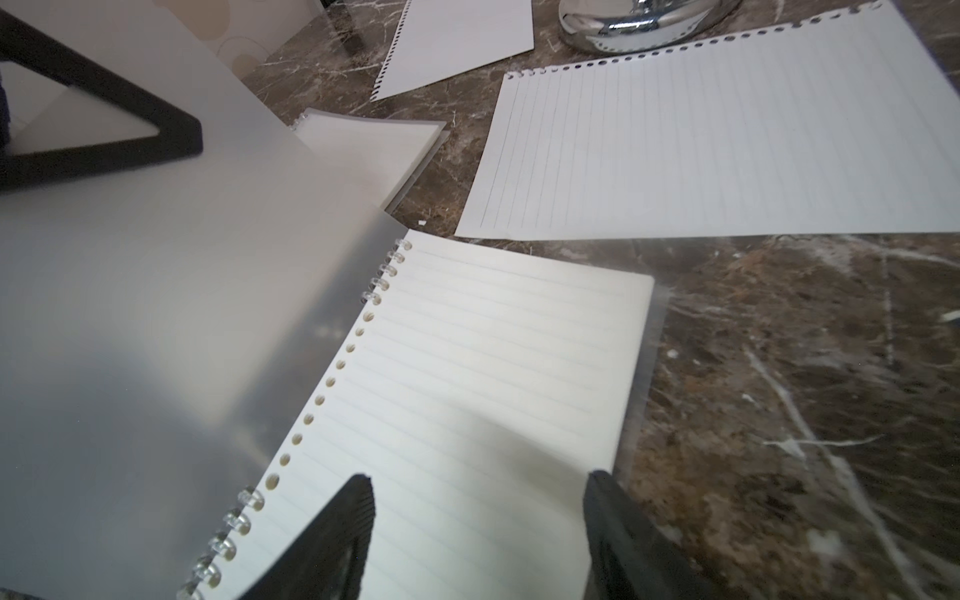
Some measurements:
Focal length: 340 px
Input: Answer right or left: which side of the gripper is the lined notebook seen at [775, 130] on in the image?
Output: Right.
Input: Considering only down and up in the image, which one backs the gripper off from the lined notebook seen at [775, 130]?
Output: Down.
Input: The lined page seen at [471, 392] is fixed in place; which horizontal direction should the lined notebook seen at [775, 130] be shifted to reach it?
Output: Left.
Input: Would going 3 inches forward take the gripper's fingertips beyond the lined notebook seen at [775, 130]? True or false?
Output: False.
